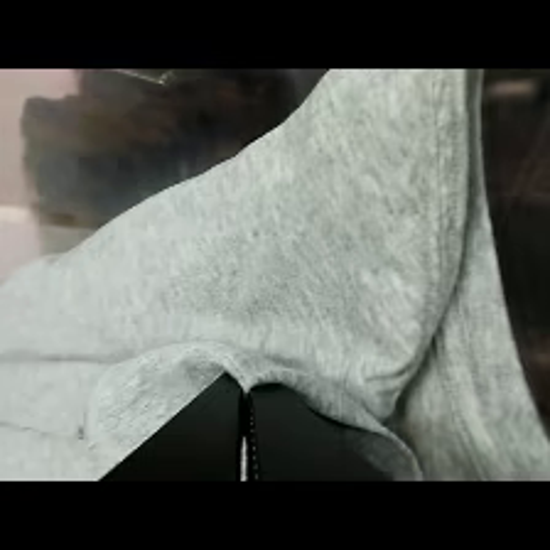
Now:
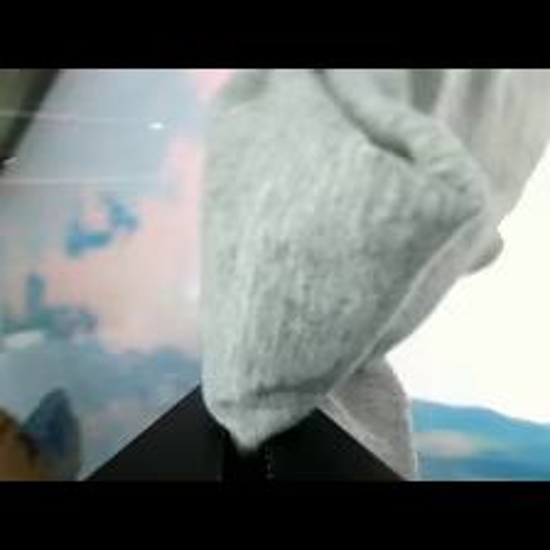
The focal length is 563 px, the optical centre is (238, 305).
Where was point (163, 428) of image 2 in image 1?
on the gripper
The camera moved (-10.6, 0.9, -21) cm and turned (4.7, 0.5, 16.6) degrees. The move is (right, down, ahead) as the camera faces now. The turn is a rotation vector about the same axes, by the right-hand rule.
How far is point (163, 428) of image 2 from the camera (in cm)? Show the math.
Match in image 1: it moves with the camera, so can't triangulate
Estimated depth ~ 16.6 cm
